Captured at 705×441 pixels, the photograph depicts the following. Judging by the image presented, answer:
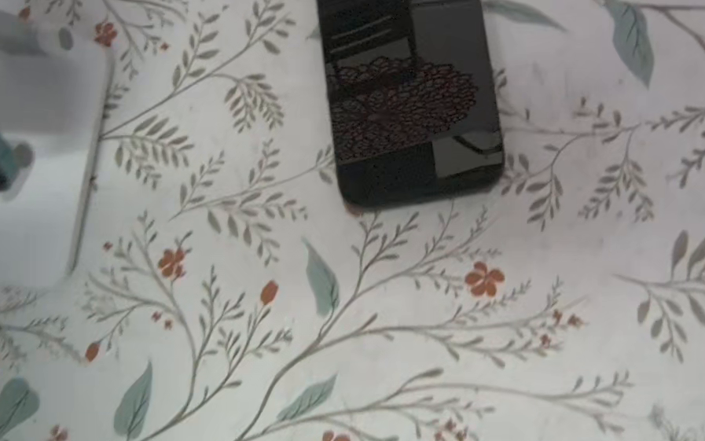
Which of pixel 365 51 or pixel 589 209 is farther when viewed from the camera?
pixel 365 51

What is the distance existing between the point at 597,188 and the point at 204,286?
17.3cm

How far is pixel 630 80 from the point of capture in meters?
0.22

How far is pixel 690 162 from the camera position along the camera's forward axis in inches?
8.04

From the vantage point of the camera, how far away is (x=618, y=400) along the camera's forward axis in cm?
19.1

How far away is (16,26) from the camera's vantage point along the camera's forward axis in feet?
0.80

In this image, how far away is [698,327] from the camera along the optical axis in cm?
19.1

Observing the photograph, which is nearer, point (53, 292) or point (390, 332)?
point (390, 332)

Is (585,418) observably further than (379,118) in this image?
No

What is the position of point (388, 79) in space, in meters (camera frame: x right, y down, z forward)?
(0.017, -0.056, 0.233)

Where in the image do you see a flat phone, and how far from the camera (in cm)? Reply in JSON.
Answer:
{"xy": [405, 29], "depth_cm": 23.6}

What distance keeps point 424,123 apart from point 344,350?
96 mm

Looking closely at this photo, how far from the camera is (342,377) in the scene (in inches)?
8.51

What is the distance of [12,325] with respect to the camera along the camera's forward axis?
0.25 metres

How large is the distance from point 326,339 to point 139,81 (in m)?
0.15

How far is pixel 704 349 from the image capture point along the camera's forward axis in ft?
0.62

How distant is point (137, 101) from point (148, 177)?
0.04m

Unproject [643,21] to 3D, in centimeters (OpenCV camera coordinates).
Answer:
(12.4, -7.8, 22.1)
